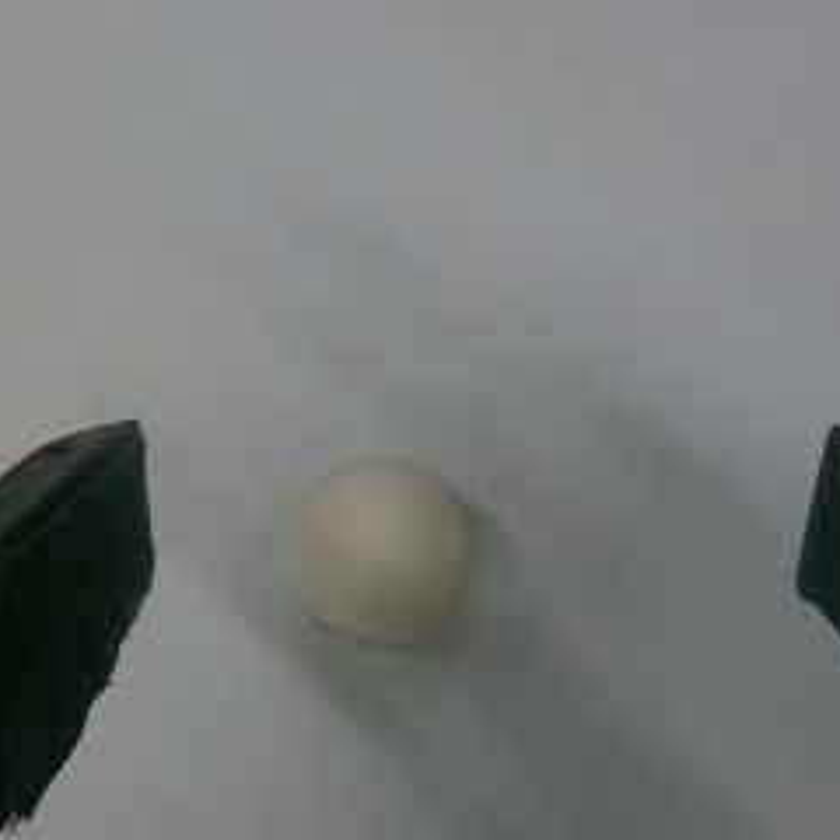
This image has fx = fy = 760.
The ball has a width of 0.04 meters.
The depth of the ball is 0.15 meters.
